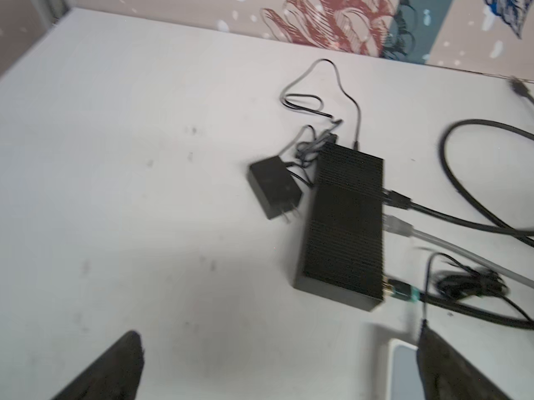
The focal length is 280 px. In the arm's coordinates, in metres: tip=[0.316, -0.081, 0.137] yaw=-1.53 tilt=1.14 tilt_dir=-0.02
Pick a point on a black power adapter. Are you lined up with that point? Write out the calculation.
Black power adapter: at (273, 191)
Where the gripper would land if lowered vertically: (248, 384)
Gap right in the picture: about 0.013 m
Gap up in the picture: about 0.135 m
Picture right, in the arm's axes = (cos(yaw), sin(yaw)) = (cos(-1.53), sin(-1.53)) = (0.041, -0.999)
Picture up, in the arm's axes = (-sin(yaw), cos(yaw)) = (0.999, 0.041)
Move = gap right * picture right + gap up * picture up = 0.013 * (0.041, -0.999) + 0.135 * (0.999, 0.041) = (0.135, -0.007) m
New position = tip + move = (0.316, -0.081) + (0.135, -0.007) = (0.451, -0.088) m
Distance to move = sqrt(0.135^2 + (-0.007)^2) = 0.135 m
Lined up (within 0.02 m)? 0.135 >= 0.02, so no
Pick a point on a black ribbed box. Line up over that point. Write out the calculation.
Black ribbed box: at (344, 223)
Where the gripper would land if lowered vertically: (248, 384)
Gap right in the picture: about 0.074 m
Gap up in the picture: about 0.106 m
Picture right, in the arm's axes = (cos(yaw), sin(yaw)) = (cos(-1.53), sin(-1.53)) = (0.041, -0.999)
Picture up, in the arm's axes = (-sin(yaw), cos(yaw)) = (0.999, 0.041)
Move = gap right * picture right + gap up * picture up = 0.074 * (0.041, -0.999) + 0.106 * (0.999, 0.041) = (0.109, -0.070) m
New position = tip + move = (0.316, -0.081) + (0.109, -0.070) = (0.425, -0.151) m
Distance to move = sqrt(0.109^2 + (-0.070)^2) = 0.130 m
Already lined up (within 0.02 m)? 0.130 >= 0.02, so no
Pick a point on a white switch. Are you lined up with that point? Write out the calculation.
White switch: at (401, 388)
Where the gripper would land if lowered vertically: (248, 384)
Gap right in the picture: about 0.109 m
Gap up in the picture: about -0.002 m
Picture right, in the arm's axes = (cos(yaw), sin(yaw)) = (cos(-1.53), sin(-1.53)) = (0.041, -0.999)
Picture up, in the arm's axes = (-sin(yaw), cos(yaw)) = (0.999, 0.041)
Move = gap right * picture right + gap up * picture up = 0.109 * (0.041, -0.999) + (-0.002) * (0.999, 0.041) = (0.002, -0.109) m
New position = tip + move = (0.316, -0.081) + (0.002, -0.109) = (0.318, -0.190) m
Distance to move = sqrt(0.002^2 + (-0.109)^2) = 0.109 m
Lined up (within 0.02 m)? 0.109 >= 0.02, so no
